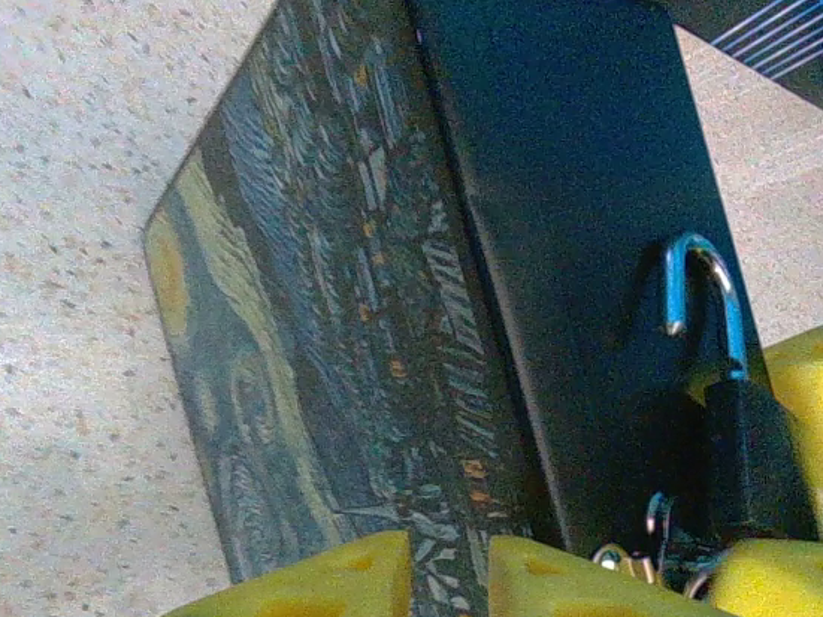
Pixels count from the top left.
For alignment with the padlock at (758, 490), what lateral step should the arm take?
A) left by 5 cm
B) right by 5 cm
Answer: B)
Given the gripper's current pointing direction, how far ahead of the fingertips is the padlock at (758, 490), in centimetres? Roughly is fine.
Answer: 1 cm
